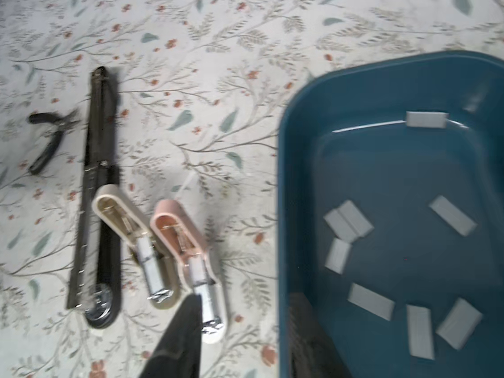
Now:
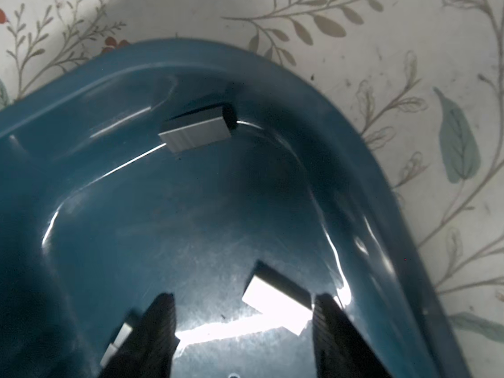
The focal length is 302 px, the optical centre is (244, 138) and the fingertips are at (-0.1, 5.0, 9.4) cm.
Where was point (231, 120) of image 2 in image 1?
[449, 115]
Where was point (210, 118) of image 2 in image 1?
[439, 112]
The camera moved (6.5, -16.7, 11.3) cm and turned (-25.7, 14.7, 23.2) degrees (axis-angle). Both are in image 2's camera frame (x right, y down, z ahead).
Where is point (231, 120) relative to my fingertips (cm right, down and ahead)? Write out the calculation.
In image 1: (449, 115)
Lens distortion: small
Without the rotation = (449, 115) rotated by (25.7, -14.7, -23.2) degrees = (325, -95)
Disparity in y = -95 − 120 = -215 px
Pixels from centre = -95 − 138 = -233 px
Depth = (focal length × move down − pixels from centre × move ahead) ÷ disparity = (302 × (-16.7) − (-233) × 11.3) ÷ (-215) = (-5043.4 − (-2632.9)) ÷ (-215) = -2410.5 ÷ (-215) = 11.2 cm
Right of the camera = (x − centre x) × depth ÷ focal length = (231 − 244) × 11.2 ÷ 302 = -0.5 cm
Down from the camera = (y − centre y) × depth ÷ focal length = (120 − 138) × 11.2 ÷ 302 = -0.7 cm
From the fingertips = (right, down, depth) − fingertips = (-0.5, -0.7, 11.2) − (-0.1, 5.0, 9.4) = (-0.4, -5.7, 1.8) cm
Between the fingers? no
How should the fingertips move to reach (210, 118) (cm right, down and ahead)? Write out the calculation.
In image 1: (439, 112)
Lens distortion: small
Without the rotation = (439, 112) rotated by (25.7, -14.7, -23.2) degrees = (316, -95)
Disparity in y = -95 − 118 = -213 px
Pixels from centre = -95 − 138 = -233 px
Depth = (focal length × move down − pixels from centre × move ahead) ÷ disparity = (302 × (-16.7) − (-233) × 11.3) ÷ (-213) = (-5043.4 − (-2632.9)) ÷ (-213) = -2410.5 ÷ (-213) = 11.3 cm
Right of the camera = (x − centre x) × depth ÷ focal length = (210 − 244) × 11.3 ÷ 302 = -1.3 cm
Down from the camera = (y − centre y) × depth ÷ focal length = (118 − 138) × 11.3 ÷ 302 = -0.7 cm
From the fingertips = (right, down, depth) − fingertips = (-1.3, -0.7, 11.3) − (-0.1, 5.0, 9.4) = (-1.2, -5.7, 1.9) cm
Between the fingers? no
